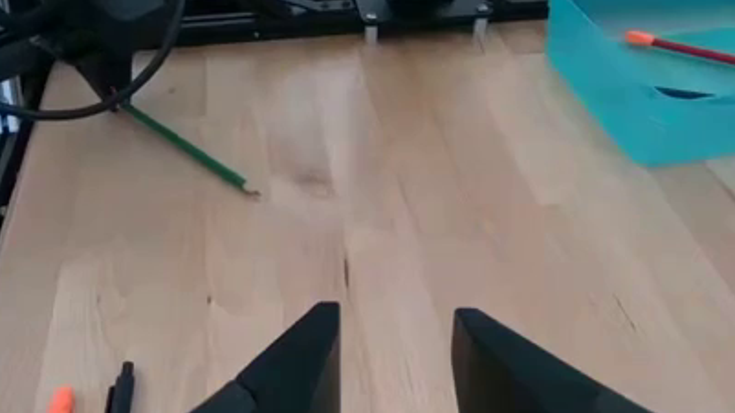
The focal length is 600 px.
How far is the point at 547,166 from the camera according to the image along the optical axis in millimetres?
464

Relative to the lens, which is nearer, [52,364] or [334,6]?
[52,364]

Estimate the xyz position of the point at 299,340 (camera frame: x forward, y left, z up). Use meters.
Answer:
(0.089, 0.010, -0.020)

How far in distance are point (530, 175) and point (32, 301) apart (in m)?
0.357

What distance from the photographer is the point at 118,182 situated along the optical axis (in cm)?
43.9

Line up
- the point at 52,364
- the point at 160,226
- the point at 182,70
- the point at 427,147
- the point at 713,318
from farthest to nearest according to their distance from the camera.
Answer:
the point at 182,70, the point at 427,147, the point at 160,226, the point at 713,318, the point at 52,364

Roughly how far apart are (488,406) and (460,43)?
21.08 inches

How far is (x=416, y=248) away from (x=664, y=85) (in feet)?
0.970

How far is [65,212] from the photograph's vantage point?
417 mm

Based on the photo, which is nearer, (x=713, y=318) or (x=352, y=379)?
(x=352, y=379)

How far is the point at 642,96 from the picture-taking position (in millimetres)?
437

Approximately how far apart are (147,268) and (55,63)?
0.934 ft

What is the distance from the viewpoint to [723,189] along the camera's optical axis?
17.74 inches

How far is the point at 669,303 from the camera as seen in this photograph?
377 mm

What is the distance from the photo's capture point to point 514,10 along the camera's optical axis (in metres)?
0.608

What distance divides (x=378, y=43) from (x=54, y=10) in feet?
0.950

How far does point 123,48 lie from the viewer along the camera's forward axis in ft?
1.319

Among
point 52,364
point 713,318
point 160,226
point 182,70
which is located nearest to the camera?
point 52,364

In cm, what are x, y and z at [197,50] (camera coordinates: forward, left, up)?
(56.7, 16.3, 14.8)

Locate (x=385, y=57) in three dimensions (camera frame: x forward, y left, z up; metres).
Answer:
(0.563, -0.016, 0.137)

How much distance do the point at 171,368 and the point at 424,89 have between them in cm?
32.0

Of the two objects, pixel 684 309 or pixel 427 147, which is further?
pixel 427 147

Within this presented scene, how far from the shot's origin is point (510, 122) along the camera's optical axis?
1.644 feet
